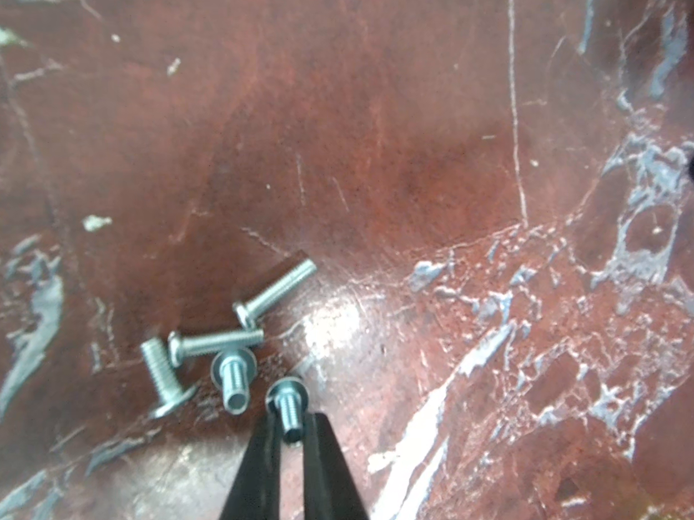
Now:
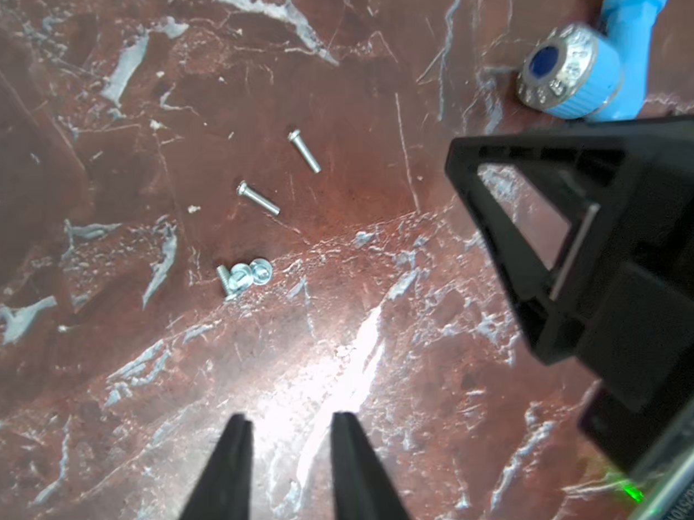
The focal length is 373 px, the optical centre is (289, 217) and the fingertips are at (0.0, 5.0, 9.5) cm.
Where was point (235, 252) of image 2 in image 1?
[186, 306]
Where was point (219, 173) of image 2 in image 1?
[149, 149]
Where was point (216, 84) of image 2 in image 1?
out of view
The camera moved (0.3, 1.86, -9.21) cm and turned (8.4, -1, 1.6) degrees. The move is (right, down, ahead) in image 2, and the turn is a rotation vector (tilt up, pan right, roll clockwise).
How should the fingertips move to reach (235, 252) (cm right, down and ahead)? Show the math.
In image 1: (186, 306)
Lens distortion: small
With the camera's turn undone = (186, 306) rotated by (-8.4, 1, -1.6) degrees = (192, 369)
Parallax in y = 369 - 252 = 117 px
Pixels from centre = 369 - 217 = 152 px
Depth = (focal length * move down - pixels from centre * move ahead) / parallax = (373 * 1.86 - 152 * (-9.21)) / 117 = (693.78 - (-1399.92)) / 117 = 2093.7 / 117 = 17.9 cm
Right of the camera = (x - centre x) * depth / focal length = (235 - 289) * 17.9 / 373 = -2.6 cm
Down from the camera = (y - centre y) * depth / focal length = (252 - 217) * 17.9 / 373 = 1.7 cm
From the fingertips = (right, down, depth) - fingertips = (-2.6, 1.7, 17.9) - (0.0, 5.0, 9.5) = (-2.6, -3.3, 8.4) cm
Between the fingers? no
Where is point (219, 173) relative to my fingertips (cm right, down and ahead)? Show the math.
In image 1: (149, 149)
Lens distortion: small
With the camera's turn undone = (149, 149) rotated by (-8.4, 1, -1.6) degrees = (157, 208)
Parallax in x = 157 - 219 = -62 px
Pixels from centre = 157 - 289 = -132 px
Depth = (focal length * move right - pixels from centre * move ahead) / parallax = (373 * 0.3 - (-132) * (-9.21)) / (-62) = (111.9 - 1215.72) / (-62) = -1103.82 / (-62) = 17.8 cm
Right of the camera = (x - centre x) * depth / focal length = (219 - 289) * 17.8 / 373 = -3.3 cm
Down from the camera = (y - centre y) * depth / focal length = (173 - 217) * 17.8 / 373 = -2.1 cm
From the fingertips = (right, down, depth) - fingertips = (-3.3, -2.1, 17.8) - (0.0, 5.0, 9.5) = (-3.3, -7.1, 8.3) cm
Between the fingers? no
